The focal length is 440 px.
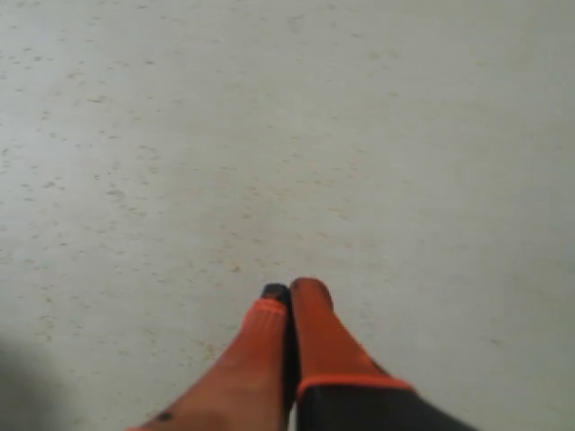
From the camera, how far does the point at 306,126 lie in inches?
10.50

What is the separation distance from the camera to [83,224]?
0.284 metres

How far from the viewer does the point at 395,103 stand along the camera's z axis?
0.857ft

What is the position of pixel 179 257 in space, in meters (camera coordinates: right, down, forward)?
(-0.068, 0.027, 0.282)

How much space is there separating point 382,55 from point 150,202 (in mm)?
167

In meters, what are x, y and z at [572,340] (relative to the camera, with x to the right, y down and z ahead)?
(0.168, 0.073, 0.269)

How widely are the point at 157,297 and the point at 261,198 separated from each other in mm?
92

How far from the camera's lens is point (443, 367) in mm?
276

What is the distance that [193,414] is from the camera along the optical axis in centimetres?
6.5

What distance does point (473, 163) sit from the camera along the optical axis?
262 mm

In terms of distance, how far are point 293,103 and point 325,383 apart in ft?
0.703

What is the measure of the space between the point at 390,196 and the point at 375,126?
0.141 feet

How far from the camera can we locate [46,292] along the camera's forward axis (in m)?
0.290

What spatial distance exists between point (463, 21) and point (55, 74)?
24.6 cm

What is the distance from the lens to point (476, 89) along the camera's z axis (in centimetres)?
25.7

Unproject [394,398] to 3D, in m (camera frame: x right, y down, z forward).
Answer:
(0.016, 0.027, 0.068)

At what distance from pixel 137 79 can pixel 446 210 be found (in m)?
0.203

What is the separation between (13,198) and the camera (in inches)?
11.20
